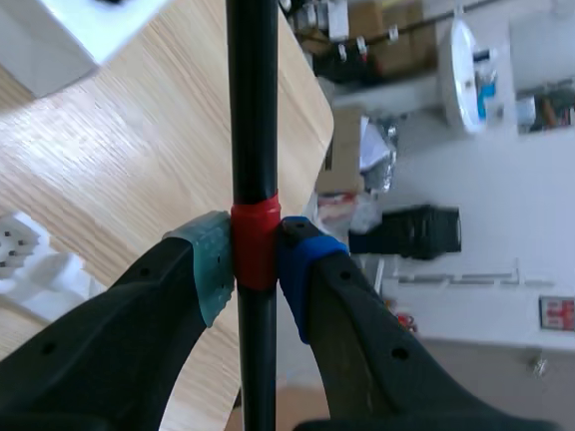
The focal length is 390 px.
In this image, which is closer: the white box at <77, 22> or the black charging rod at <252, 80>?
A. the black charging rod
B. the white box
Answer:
A. the black charging rod
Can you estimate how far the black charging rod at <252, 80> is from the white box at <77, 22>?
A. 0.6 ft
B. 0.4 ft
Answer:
A. 0.6 ft
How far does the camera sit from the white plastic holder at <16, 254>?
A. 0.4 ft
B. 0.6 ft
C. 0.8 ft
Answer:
C. 0.8 ft
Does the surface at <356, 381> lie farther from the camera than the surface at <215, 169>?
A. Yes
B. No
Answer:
B. No
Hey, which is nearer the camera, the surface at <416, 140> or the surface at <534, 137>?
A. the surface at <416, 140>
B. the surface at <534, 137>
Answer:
B. the surface at <534, 137>
